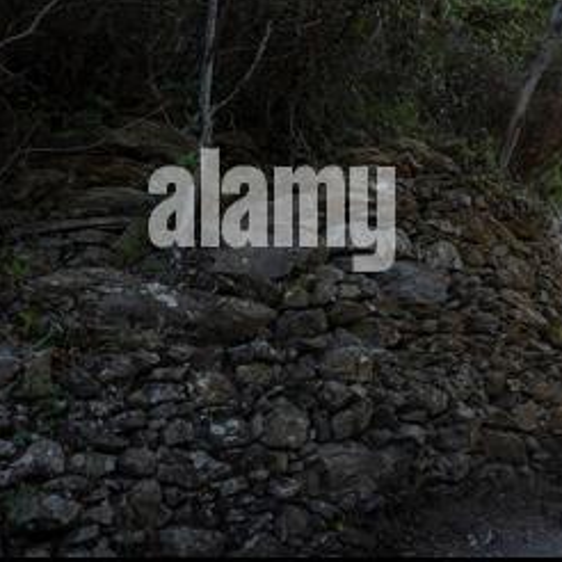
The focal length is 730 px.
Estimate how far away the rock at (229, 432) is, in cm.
337.8
